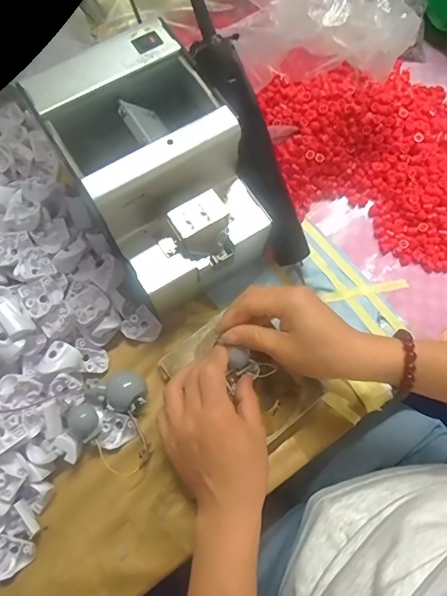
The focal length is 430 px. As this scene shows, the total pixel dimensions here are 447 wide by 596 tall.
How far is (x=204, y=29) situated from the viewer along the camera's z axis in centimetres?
34.9

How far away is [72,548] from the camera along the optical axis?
0.355m

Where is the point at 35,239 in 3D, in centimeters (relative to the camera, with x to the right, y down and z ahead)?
(-17.5, -5.5, 39.8)

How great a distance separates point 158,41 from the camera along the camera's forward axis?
13.47 inches

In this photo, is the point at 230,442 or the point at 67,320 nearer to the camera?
the point at 230,442

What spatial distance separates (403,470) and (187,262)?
0.273m

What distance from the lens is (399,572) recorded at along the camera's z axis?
250 millimetres

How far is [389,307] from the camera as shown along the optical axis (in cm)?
42.2

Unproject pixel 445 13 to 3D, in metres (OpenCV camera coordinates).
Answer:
(0.269, -0.344, 0.518)

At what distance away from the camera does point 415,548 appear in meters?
0.262

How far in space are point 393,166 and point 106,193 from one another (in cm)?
31.2

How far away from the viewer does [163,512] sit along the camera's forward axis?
36.5 cm

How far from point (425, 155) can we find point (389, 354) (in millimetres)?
253

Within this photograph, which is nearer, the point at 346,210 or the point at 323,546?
the point at 323,546

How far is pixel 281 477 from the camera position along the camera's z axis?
1.211 feet

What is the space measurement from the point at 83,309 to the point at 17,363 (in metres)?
0.072

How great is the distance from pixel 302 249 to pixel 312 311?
0.347ft

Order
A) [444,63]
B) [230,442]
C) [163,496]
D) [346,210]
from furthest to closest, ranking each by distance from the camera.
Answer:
[444,63]
[346,210]
[163,496]
[230,442]

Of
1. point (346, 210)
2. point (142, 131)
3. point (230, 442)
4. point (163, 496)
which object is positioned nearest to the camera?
point (230, 442)

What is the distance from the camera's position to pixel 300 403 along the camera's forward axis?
1.211 feet

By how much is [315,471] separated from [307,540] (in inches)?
3.75

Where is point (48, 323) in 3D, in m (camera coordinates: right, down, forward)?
(-0.155, 0.023, 0.377)

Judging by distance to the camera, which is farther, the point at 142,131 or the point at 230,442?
the point at 142,131
